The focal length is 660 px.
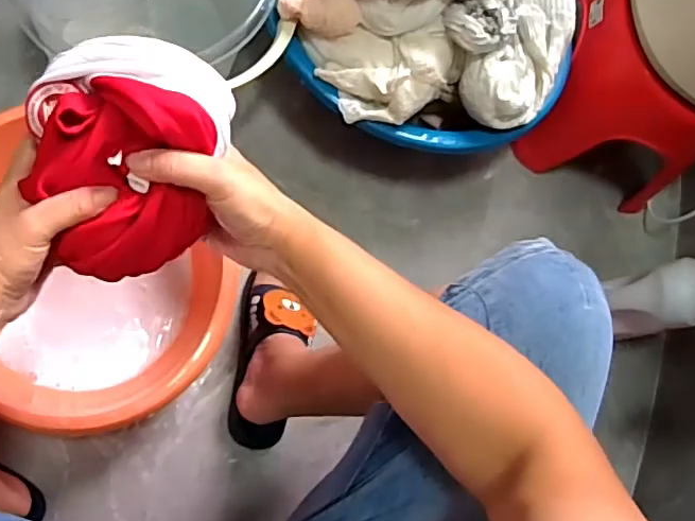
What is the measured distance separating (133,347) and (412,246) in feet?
1.284

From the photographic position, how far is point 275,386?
73.0 cm

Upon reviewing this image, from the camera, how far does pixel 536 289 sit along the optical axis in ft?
1.435

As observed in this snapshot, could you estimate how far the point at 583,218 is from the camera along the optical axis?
1.041 metres

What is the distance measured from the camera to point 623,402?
3.371 feet

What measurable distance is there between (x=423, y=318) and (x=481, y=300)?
0.273 ft

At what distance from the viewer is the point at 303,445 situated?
2.778 ft

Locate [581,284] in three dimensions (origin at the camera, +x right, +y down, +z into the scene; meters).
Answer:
(0.163, 0.021, 0.438)

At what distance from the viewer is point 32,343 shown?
2.469ft

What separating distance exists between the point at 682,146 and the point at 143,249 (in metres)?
0.768

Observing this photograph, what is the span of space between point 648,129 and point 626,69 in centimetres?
9.2

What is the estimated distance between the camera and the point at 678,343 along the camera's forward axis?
991 millimetres

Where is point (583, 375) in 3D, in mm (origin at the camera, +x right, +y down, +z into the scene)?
(162, 83, 428)

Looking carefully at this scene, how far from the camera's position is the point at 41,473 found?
2.401 ft

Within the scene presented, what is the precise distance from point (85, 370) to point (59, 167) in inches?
17.28

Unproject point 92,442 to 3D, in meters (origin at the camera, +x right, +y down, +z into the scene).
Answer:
(-0.315, 0.243, 0.771)

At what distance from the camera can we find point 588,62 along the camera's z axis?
2.800 ft
